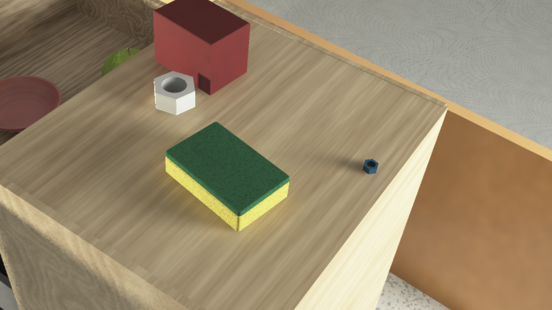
Could you check if the bowl near (x=17, y=102) is closer to the camera than 60 cm? Return JSON.
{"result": false}
Say how far the nut near (x=372, y=164) is from point (x=196, y=18). I need it in cm. Return JSON.
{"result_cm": 22.7}
The nut near (x=372, y=164) — depth? I need it in cm. Return JSON.
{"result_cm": 62.5}
